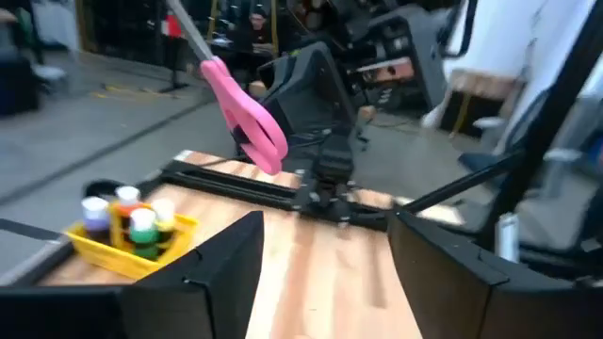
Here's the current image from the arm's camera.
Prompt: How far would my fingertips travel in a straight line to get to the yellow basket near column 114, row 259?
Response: approximately 43.8 centimetres

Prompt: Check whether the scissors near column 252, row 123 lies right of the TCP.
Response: no

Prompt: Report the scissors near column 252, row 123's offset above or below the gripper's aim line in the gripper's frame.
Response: 2.3 centimetres up

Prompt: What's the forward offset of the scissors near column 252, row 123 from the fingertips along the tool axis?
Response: approximately 7.0 centimetres

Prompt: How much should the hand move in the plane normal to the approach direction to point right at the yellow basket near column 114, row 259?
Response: 28.0 centimetres left, 20.8 centimetres down

